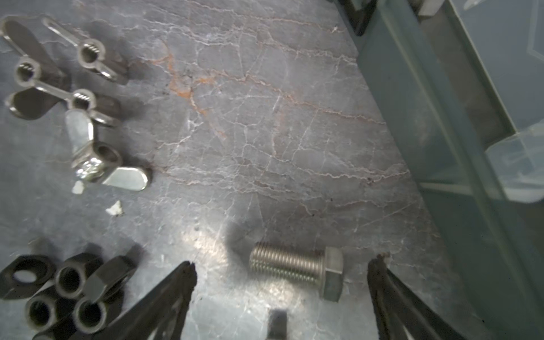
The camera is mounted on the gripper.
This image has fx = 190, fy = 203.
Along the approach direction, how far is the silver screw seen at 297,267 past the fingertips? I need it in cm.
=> 1.3 cm
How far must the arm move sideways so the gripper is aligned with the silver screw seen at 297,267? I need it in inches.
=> right by 0.5 in
